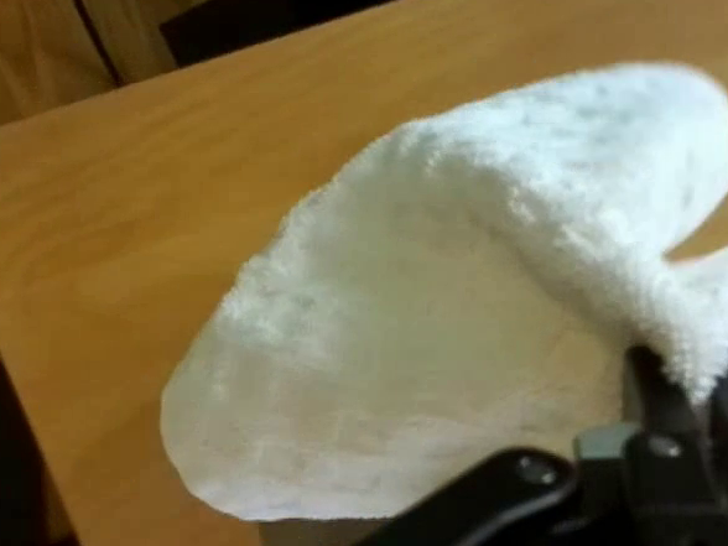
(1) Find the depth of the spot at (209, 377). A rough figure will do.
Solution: About 10 inches
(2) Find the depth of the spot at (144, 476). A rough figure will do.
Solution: About 16 inches
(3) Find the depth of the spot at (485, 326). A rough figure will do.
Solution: About 7 inches
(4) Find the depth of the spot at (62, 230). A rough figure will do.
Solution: About 16 inches
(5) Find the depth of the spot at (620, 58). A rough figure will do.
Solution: About 15 inches
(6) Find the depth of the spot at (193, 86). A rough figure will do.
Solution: About 15 inches
